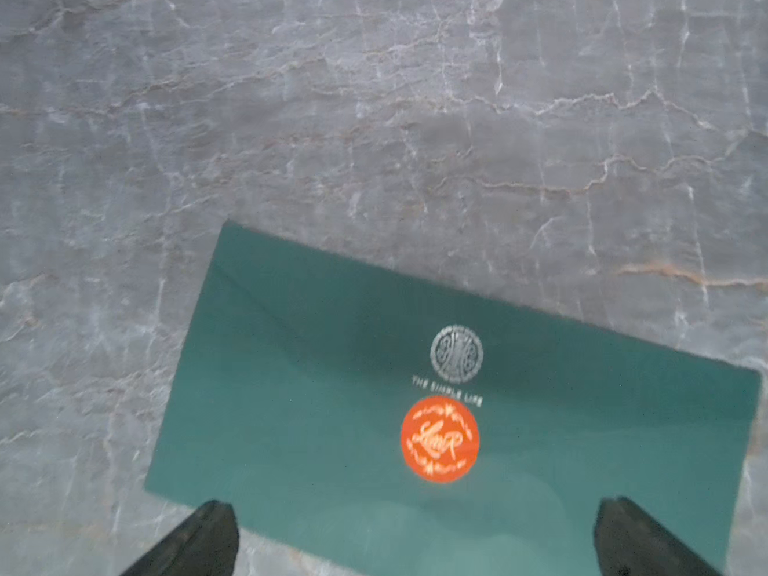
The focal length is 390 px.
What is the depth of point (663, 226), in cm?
15.1
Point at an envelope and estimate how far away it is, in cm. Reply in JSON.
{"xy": [415, 426], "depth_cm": 15.1}
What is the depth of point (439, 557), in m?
0.146
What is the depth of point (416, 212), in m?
0.161
